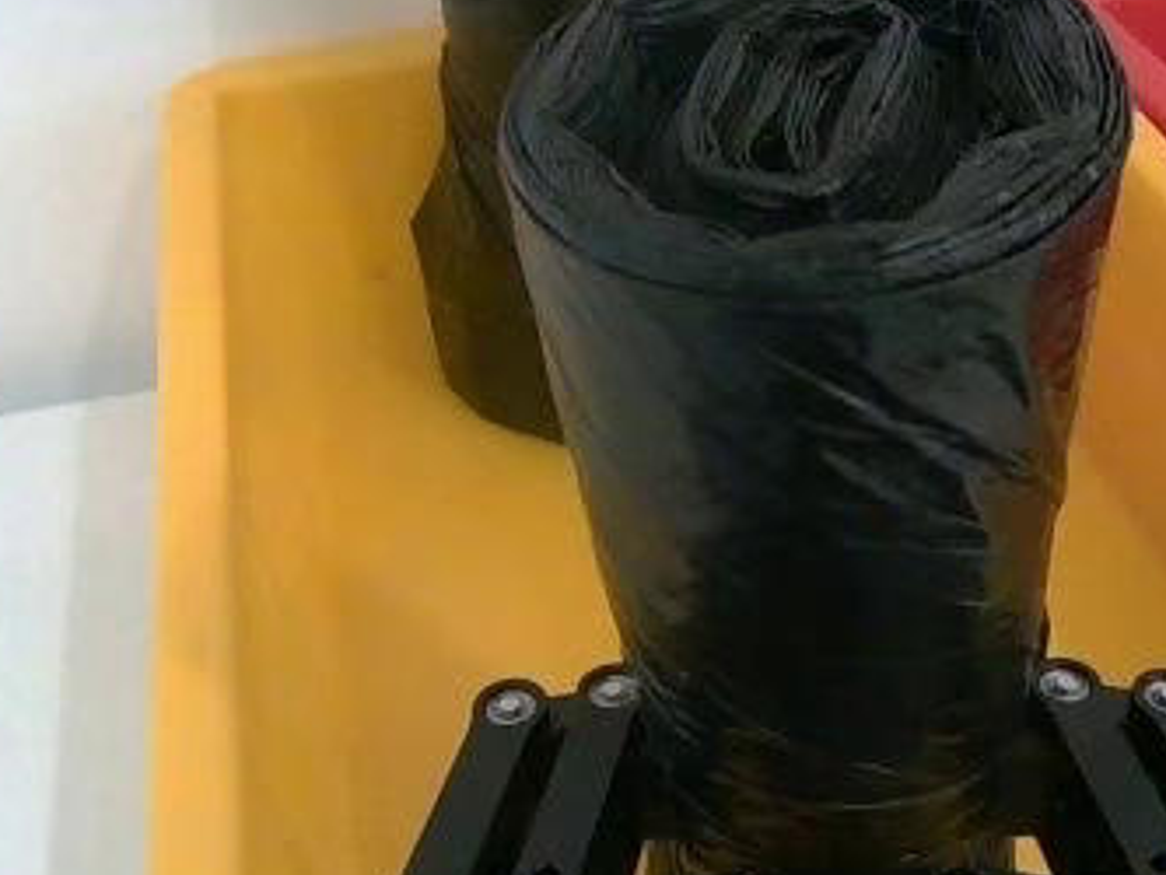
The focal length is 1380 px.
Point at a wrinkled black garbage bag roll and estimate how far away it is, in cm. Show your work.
Pixel: (814, 159)
Opposite edges: (561, 408), (1075, 381)
Apparent size = √((1075 − 561)² + (408 − 381)²) = 515 px
Physical size ≈ 4.0 cm
Distance from the camera = focal length × physical size ÷ apparent size = 1380 × 4.0 ÷ 515 = 10.7 cm
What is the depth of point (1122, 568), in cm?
27.6
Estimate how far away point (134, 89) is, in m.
0.277
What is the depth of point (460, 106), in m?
0.253
